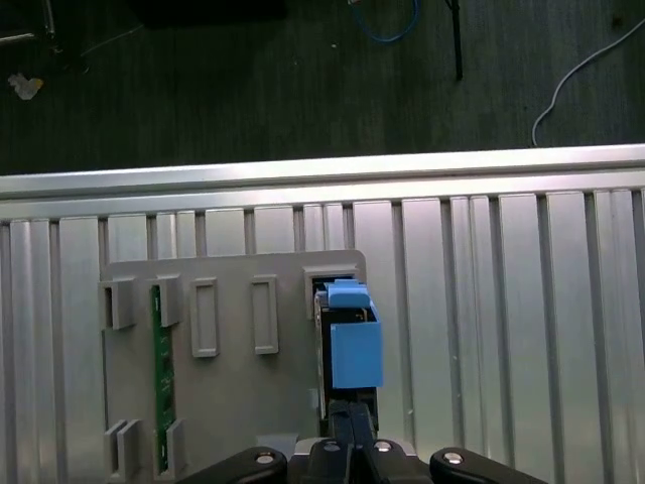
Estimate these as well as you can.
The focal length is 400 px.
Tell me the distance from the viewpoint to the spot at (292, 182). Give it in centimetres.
Somewhere near 32.6 cm.
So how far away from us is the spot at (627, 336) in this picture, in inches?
The depth is 12.7 in.
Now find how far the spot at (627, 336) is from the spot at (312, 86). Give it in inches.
~39.5 in
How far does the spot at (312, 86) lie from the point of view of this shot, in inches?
Roughly 44.4 in.
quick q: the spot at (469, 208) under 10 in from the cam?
no
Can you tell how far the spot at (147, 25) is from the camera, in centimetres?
The spot at (147, 25) sits about 111.1 cm away.
